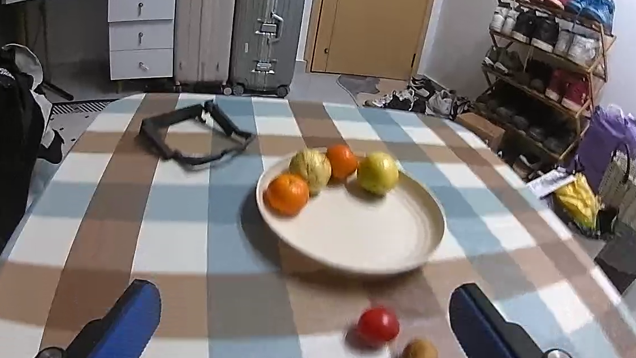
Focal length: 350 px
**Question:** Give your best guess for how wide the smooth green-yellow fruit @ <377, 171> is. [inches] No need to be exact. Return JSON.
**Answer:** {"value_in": 2}

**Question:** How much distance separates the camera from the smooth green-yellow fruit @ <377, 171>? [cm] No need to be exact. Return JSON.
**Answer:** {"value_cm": 39}

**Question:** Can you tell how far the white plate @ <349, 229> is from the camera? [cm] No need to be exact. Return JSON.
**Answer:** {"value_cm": 36}

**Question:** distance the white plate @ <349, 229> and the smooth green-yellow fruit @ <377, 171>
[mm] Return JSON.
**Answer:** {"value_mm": 78}

